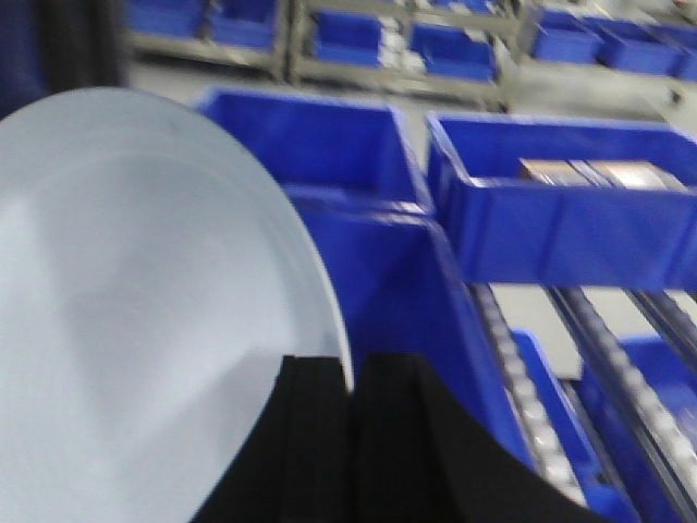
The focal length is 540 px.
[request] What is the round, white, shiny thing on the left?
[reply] A plate or similar smooth disc
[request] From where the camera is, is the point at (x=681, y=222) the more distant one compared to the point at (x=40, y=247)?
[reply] yep
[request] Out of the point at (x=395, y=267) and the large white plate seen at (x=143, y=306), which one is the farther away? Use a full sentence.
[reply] Between the point at (x=395, y=267) and the large white plate seen at (x=143, y=306), the object deeper in the scene is the point at (x=395, y=267).
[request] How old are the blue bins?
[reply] Can't tell from the photo
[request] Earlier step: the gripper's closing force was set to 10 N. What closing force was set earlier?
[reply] The closing force was set to 10 N.
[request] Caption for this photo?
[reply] Gripper and white disc near blue bins
